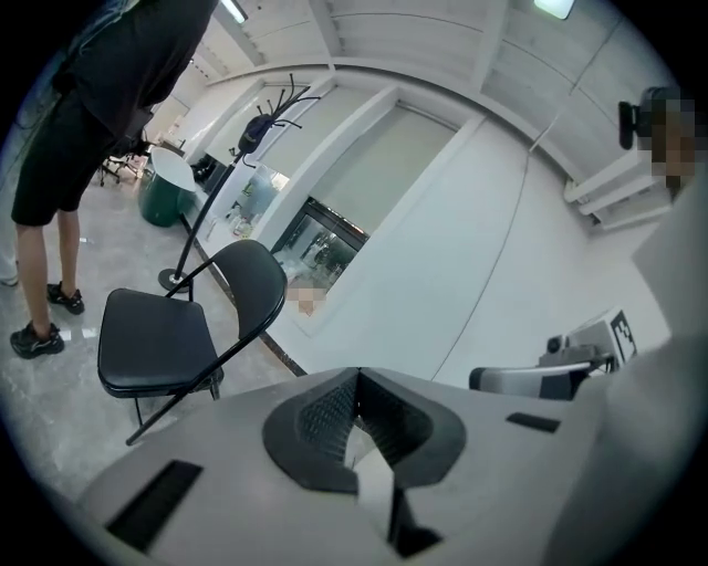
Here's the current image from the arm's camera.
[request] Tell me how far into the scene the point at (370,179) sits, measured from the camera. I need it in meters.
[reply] I'd say 1.257 m.
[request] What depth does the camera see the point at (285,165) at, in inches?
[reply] It's about 54.6 in away.
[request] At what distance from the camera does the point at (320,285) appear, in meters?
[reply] Somewhere near 1.460 m.
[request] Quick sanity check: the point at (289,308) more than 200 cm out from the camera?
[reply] no
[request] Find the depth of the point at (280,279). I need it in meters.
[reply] Roughly 0.474 m from the viewpoint.
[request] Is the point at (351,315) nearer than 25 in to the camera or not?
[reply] no
